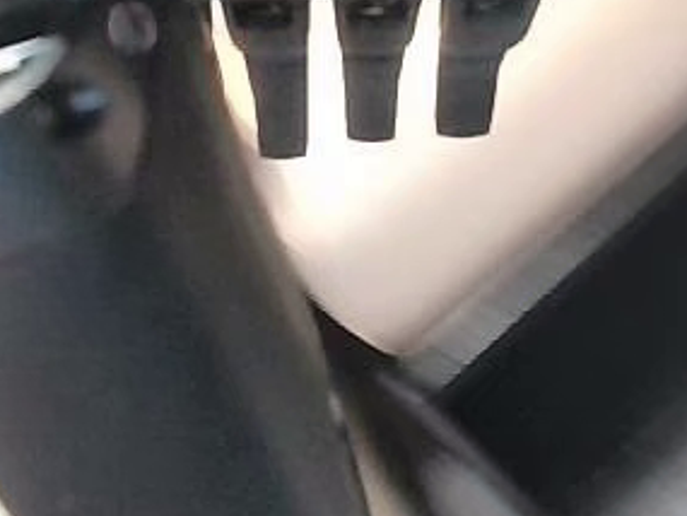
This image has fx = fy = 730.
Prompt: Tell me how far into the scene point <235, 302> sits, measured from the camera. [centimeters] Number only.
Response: 7.9

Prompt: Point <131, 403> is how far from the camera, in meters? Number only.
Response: 0.075

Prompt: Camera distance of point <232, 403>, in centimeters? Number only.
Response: 8.2

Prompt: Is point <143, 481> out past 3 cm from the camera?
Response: yep

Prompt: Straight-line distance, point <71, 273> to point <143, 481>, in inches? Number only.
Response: 1.1

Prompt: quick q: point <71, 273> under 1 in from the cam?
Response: nope

